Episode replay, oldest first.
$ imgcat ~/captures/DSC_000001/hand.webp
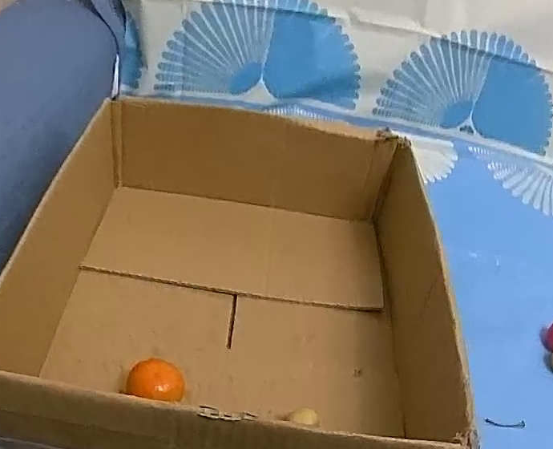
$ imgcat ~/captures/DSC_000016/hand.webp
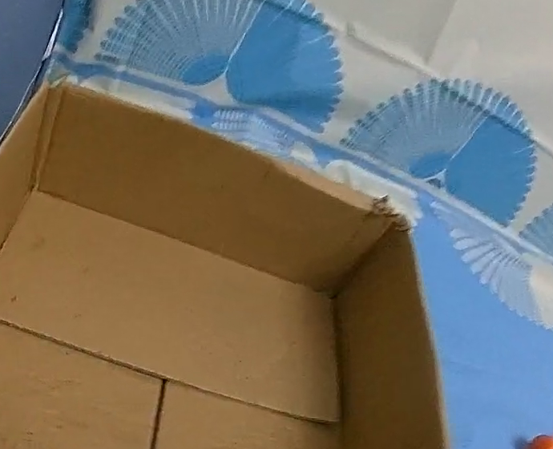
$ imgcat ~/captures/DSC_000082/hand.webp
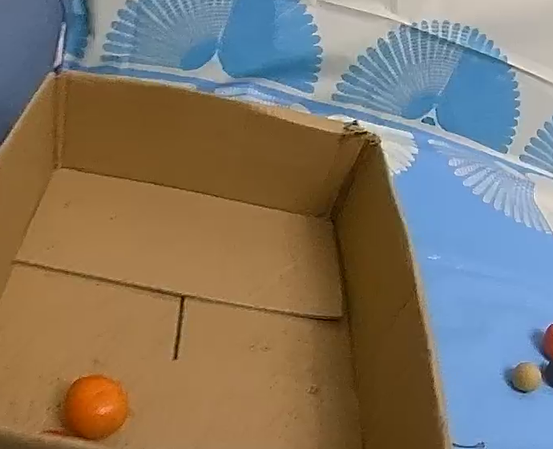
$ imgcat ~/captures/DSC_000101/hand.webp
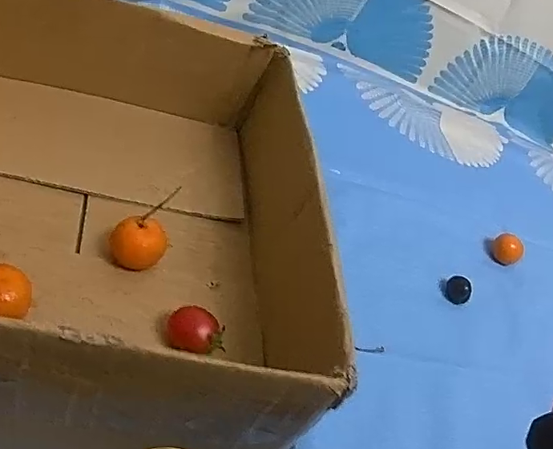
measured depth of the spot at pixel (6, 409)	26.8 centimetres
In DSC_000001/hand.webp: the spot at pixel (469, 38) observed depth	75.5 centimetres
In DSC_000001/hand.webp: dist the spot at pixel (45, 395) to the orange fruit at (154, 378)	10.4 centimetres
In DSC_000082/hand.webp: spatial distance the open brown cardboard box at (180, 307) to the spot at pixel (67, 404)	13.6 centimetres
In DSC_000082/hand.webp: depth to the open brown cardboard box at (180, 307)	44.0 centimetres
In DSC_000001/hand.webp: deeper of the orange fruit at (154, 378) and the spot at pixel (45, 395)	the orange fruit at (154, 378)
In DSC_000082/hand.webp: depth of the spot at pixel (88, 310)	41.1 centimetres
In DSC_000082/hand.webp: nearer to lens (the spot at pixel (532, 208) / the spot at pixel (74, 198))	the spot at pixel (74, 198)
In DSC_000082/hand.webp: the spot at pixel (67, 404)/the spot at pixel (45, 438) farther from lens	the spot at pixel (67, 404)
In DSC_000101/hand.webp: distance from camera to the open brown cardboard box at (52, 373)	25.1 centimetres
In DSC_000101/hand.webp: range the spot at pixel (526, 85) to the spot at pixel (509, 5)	13.5 centimetres
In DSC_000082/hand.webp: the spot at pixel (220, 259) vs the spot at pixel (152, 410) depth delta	12.4 centimetres
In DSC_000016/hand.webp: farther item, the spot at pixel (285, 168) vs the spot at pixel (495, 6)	the spot at pixel (495, 6)
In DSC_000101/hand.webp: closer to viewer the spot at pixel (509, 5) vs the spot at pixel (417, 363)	the spot at pixel (417, 363)
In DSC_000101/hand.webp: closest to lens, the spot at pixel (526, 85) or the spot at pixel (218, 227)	the spot at pixel (218, 227)
